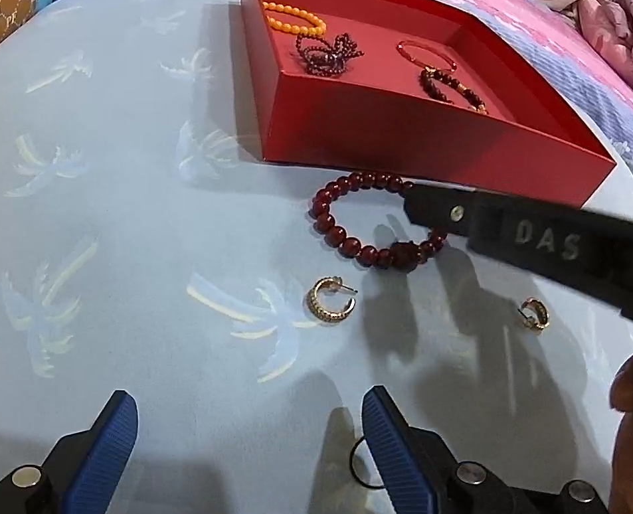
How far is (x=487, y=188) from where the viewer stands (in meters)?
0.23

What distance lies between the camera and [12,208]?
138mm

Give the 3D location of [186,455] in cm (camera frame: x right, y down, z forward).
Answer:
(-3.8, 6.0, 10.8)

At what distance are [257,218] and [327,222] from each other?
0.098 feet

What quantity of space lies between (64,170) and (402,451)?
0.17 metres

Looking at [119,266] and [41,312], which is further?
[119,266]

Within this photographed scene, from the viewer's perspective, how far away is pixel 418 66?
0.33 metres

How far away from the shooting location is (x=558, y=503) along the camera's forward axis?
0.221 ft

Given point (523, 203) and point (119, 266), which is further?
point (119, 266)

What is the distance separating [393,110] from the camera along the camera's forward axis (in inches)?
6.93

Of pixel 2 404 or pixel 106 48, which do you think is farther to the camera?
pixel 106 48

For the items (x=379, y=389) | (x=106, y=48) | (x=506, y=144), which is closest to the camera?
(x=379, y=389)

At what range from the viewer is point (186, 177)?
17.3 cm

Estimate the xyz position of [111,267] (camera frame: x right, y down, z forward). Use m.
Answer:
(-0.075, 0.003, 0.137)

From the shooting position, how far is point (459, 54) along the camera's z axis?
1.259 feet

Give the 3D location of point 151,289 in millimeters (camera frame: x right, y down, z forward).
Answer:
(-59, 11, 137)

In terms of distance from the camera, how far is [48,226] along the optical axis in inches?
5.47

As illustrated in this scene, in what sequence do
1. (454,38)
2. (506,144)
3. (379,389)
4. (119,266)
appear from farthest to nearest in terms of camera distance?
(454,38), (506,144), (119,266), (379,389)

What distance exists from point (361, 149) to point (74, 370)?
15.7 cm

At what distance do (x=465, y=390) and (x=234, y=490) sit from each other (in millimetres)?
97

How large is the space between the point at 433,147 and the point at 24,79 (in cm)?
24.5

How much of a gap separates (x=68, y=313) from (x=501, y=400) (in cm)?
17.2

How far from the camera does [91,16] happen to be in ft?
0.86
